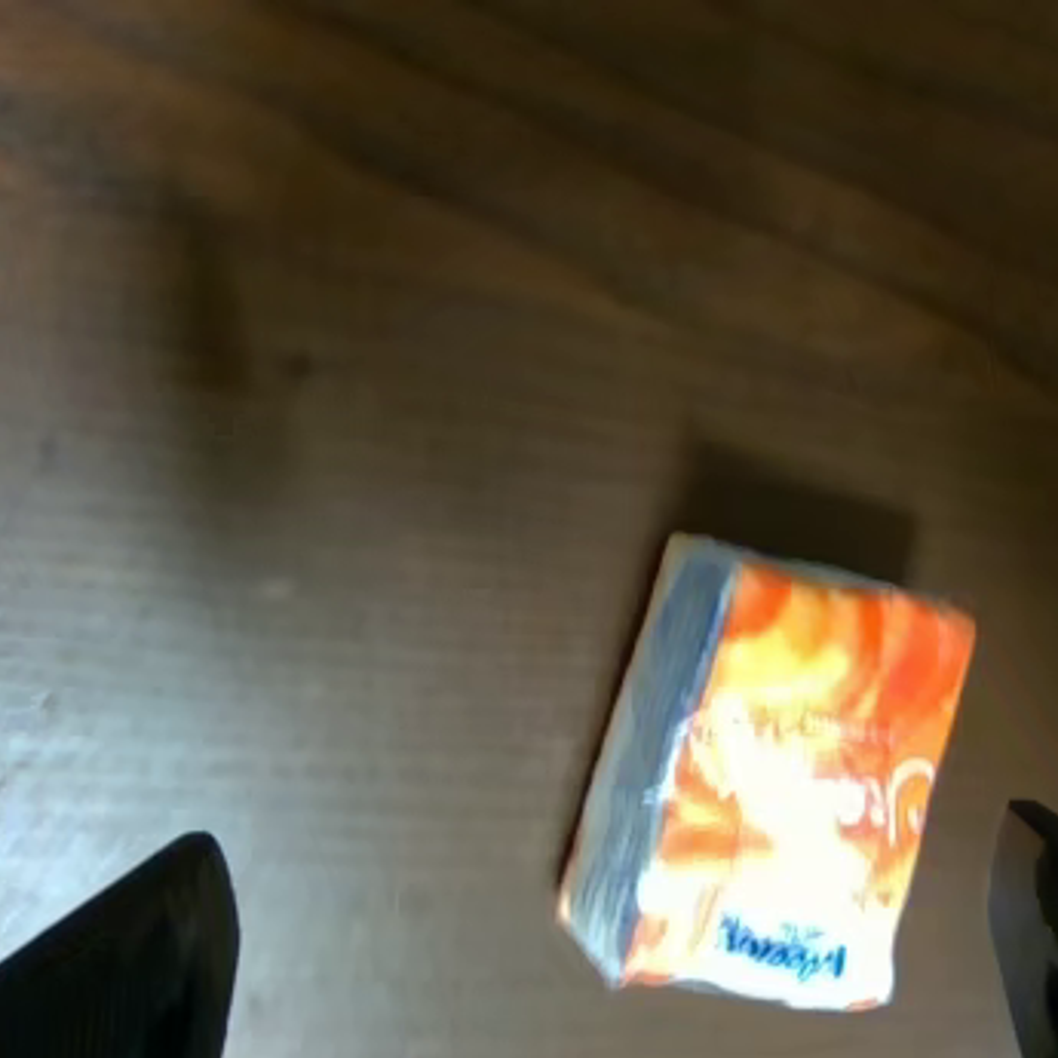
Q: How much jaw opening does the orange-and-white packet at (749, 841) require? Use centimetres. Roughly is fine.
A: About 6 cm, judging by the image.
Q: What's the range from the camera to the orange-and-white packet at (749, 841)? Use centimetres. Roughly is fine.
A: It's 16 cm away.
